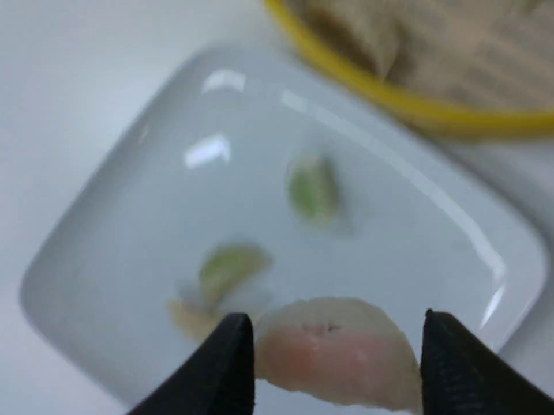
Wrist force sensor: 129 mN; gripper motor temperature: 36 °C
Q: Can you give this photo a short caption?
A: Gripper holding food above a plate
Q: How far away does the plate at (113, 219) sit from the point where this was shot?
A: 314 mm
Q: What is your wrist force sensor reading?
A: My wrist force sensor reads 129 mN.
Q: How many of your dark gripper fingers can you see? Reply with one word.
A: Two
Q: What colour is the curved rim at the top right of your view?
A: The curved rim is yellow.
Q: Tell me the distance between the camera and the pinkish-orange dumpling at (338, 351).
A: 124 mm
